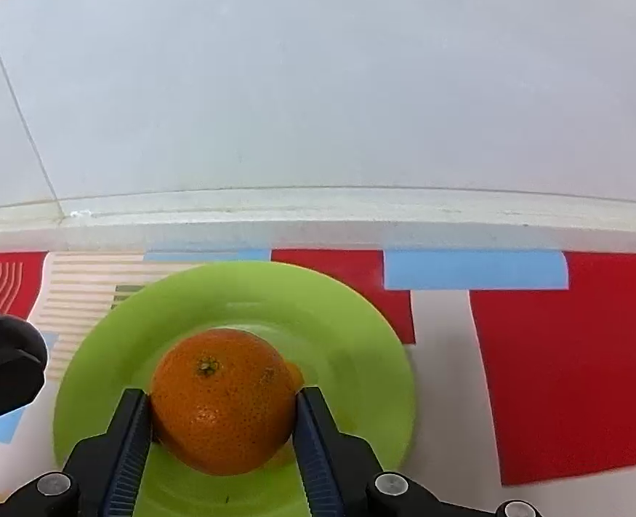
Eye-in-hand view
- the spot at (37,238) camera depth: 0.346 m
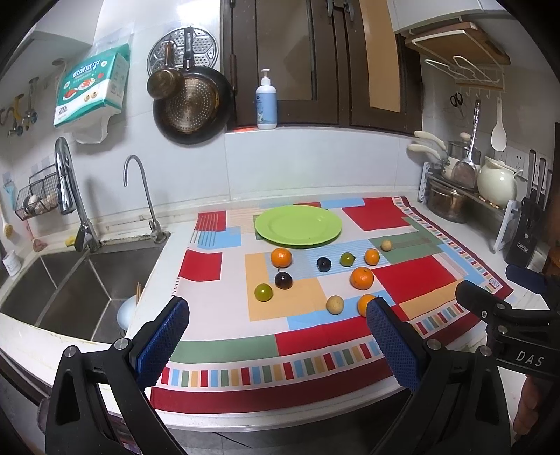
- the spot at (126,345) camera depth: 0.061 m
